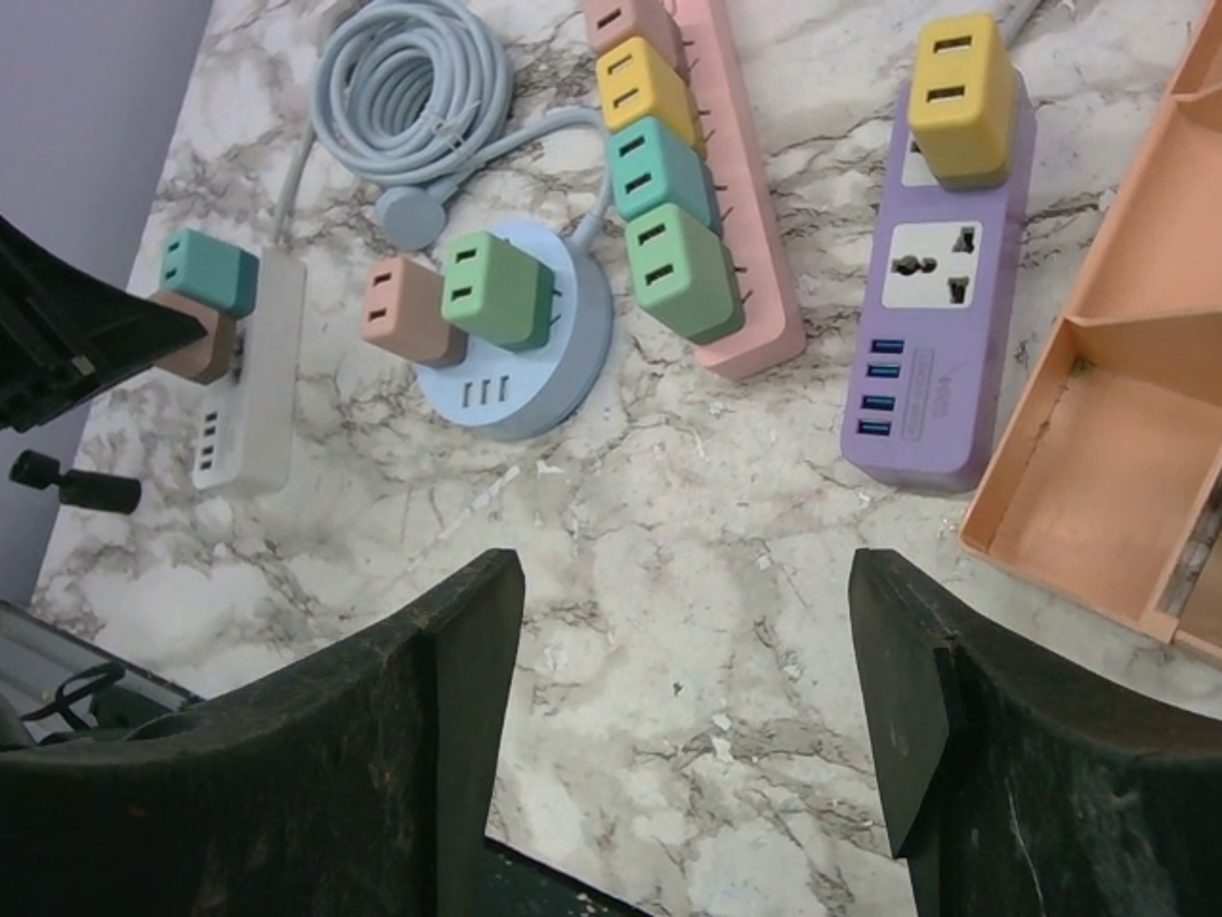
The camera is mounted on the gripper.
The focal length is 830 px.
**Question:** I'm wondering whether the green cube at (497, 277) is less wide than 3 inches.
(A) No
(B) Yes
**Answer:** (B) Yes

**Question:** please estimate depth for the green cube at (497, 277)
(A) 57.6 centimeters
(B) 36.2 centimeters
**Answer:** (B) 36.2 centimeters

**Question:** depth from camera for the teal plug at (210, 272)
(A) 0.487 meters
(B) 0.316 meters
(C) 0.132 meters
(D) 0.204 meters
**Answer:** (A) 0.487 meters

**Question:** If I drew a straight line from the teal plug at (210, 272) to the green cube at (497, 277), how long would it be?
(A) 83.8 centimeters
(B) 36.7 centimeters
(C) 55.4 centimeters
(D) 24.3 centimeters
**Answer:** (D) 24.3 centimeters

